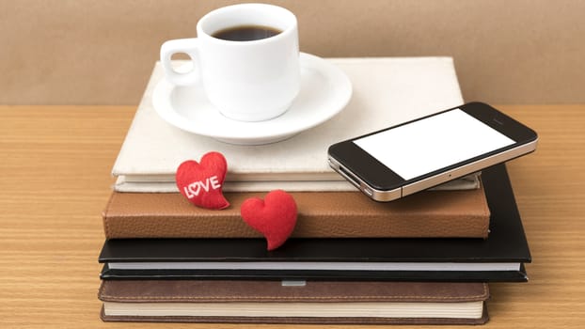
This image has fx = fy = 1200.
Operator: In three-dimensional space, how far apart are the white saucer at column 292, row 122 and the black book at column 336, row 255?
Robot: 8.4 centimeters.
Operator: ok so the brown leather book at column 308, row 219 or the smartphone, which is the big one
Robot: The brown leather book.
Operator: who is bigger, the black book at column 336, row 255 or the white saucer?
Robot: The black book.
Operator: what depth is the black book at column 336, row 255 at
Robot: 60.8 centimeters.
Operator: how far apart the brown leather book at column 308, row 219 and the white book at column 301, row 150
Robot: 4.8 centimeters.
Operator: Depth of the smartphone from the viewer?
Robot: 61.9 centimeters.
